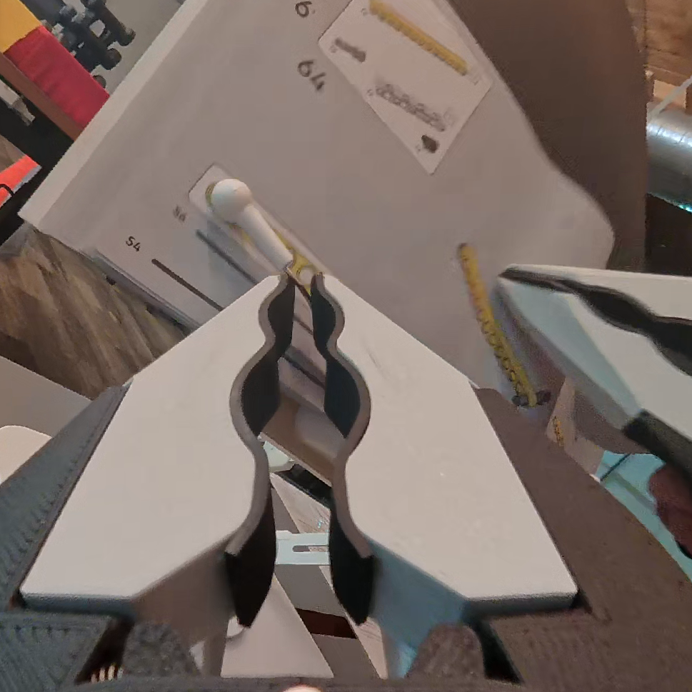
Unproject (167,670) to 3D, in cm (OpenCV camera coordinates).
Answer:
(-1.8, 3.2, 5.7)

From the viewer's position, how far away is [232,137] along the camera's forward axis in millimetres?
156

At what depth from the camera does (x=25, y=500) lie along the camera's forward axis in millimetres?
73

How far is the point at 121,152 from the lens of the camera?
146mm

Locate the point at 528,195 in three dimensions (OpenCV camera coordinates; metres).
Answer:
(0.066, -0.055, 0.214)

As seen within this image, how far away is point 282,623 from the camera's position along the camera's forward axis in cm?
37.6

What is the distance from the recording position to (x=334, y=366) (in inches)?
4.08

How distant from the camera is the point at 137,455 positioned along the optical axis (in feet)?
0.264

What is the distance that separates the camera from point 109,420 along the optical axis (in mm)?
86

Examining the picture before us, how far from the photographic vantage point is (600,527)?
75 mm

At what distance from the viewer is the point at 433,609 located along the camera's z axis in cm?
6.7
